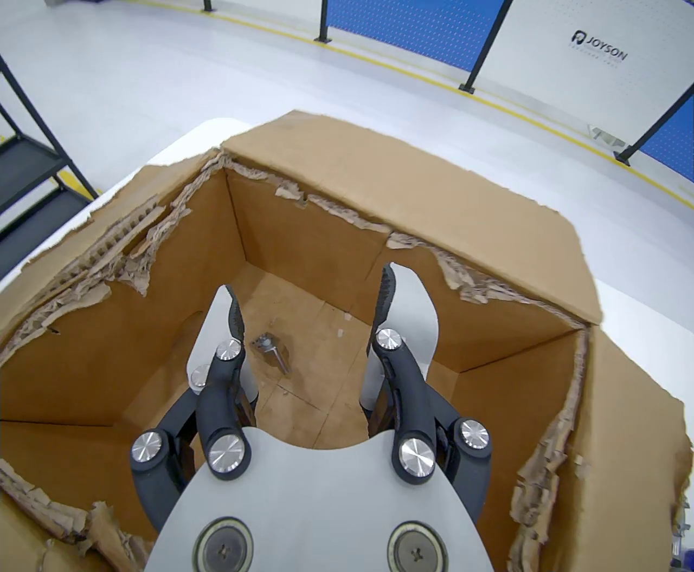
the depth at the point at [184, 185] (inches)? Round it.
8
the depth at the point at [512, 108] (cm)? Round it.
205
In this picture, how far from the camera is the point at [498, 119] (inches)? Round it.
76
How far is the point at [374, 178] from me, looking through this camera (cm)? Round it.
21
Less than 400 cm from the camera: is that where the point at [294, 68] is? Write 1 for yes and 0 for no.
1
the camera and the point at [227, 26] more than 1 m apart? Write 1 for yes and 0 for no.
1
